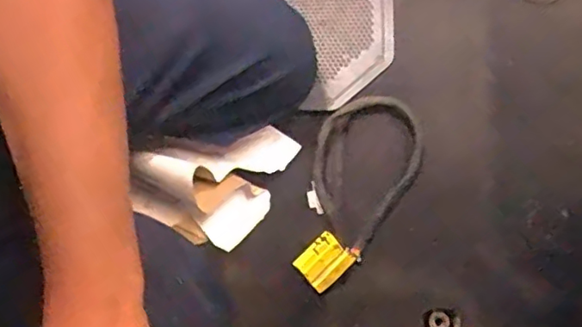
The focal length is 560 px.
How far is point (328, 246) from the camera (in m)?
0.592
